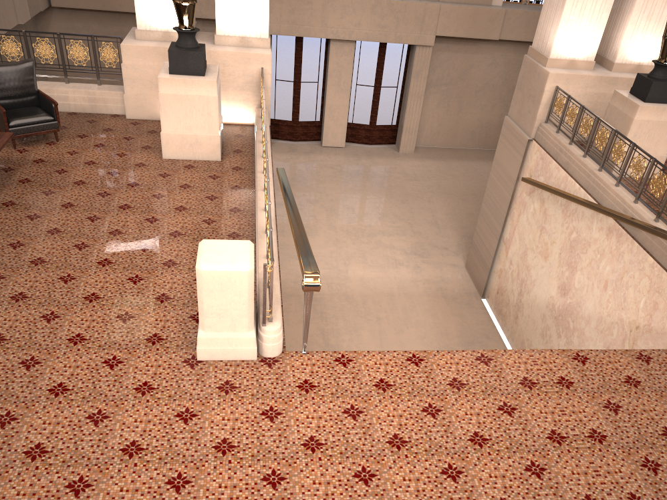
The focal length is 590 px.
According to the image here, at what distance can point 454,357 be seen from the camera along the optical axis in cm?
461

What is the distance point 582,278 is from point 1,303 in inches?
258

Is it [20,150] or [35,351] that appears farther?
[20,150]

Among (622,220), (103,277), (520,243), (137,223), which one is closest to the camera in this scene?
(103,277)

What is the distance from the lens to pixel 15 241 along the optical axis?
18.0ft

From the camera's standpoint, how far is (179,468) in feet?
11.4

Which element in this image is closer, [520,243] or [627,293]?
[627,293]

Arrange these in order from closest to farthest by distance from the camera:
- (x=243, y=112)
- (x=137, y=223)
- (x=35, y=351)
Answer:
(x=35, y=351)
(x=137, y=223)
(x=243, y=112)

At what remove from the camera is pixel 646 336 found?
630 cm

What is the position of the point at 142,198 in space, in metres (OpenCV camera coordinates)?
(-2.06, -0.54, 6.44)

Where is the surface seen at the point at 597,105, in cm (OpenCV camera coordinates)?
(395, -213, 909)

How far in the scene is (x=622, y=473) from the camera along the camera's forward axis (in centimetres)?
374

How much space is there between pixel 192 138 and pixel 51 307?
319 centimetres

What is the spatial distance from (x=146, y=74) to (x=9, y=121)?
1.86 meters

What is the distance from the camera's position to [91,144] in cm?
754

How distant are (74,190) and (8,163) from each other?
106 centimetres

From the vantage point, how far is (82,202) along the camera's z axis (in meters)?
6.26

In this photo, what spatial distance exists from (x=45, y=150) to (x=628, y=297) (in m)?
7.06

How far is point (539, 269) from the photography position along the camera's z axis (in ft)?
28.8

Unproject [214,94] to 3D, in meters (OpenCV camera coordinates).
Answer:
(-1.38, -1.78, 7.08)

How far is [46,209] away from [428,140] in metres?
12.5

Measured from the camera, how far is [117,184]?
6.67 m

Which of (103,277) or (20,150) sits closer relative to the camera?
(103,277)
